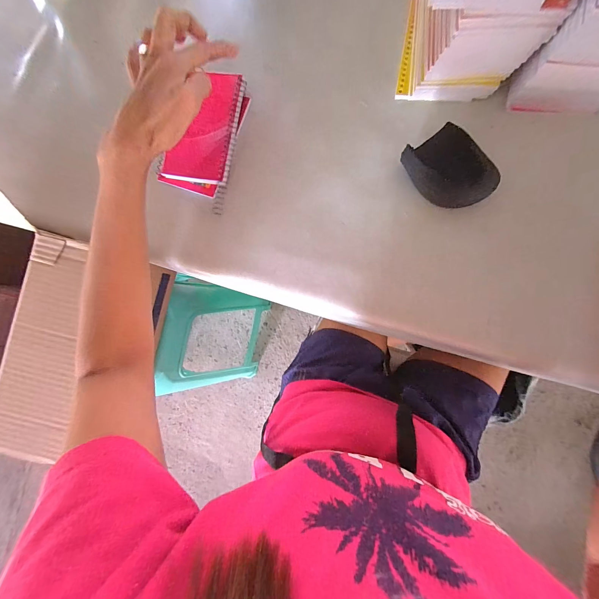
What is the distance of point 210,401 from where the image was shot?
3.785 ft

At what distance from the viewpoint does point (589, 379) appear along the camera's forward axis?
268mm

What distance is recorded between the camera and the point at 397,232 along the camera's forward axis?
31.2cm

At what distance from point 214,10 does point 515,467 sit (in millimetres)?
1393

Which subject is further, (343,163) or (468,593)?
(343,163)

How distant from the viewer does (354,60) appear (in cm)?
33.1

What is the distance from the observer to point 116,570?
5.49 inches

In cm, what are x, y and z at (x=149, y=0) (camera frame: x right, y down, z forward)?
(-19.8, -39.6, 37.7)

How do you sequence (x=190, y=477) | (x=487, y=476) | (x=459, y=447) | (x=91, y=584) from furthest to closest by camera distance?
(x=190, y=477) → (x=487, y=476) → (x=459, y=447) → (x=91, y=584)

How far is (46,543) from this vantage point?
148 mm

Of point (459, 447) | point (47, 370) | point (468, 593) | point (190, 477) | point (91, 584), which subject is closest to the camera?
point (91, 584)

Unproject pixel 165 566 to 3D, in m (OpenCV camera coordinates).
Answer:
(-0.070, 0.140, 0.149)

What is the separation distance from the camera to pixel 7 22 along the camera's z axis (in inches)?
15.85

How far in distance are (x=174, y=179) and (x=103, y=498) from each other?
31.9 cm

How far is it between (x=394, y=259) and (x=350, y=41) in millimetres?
265

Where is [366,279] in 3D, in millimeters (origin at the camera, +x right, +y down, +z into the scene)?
(74, -22, 314)

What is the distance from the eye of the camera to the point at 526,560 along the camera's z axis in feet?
0.689

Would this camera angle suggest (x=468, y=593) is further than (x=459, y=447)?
No

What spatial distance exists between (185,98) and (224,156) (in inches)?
3.45

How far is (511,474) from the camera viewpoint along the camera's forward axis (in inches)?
37.76

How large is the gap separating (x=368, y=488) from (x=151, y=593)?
0.545 ft

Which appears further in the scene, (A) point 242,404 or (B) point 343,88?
(A) point 242,404

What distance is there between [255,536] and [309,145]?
0.361 meters
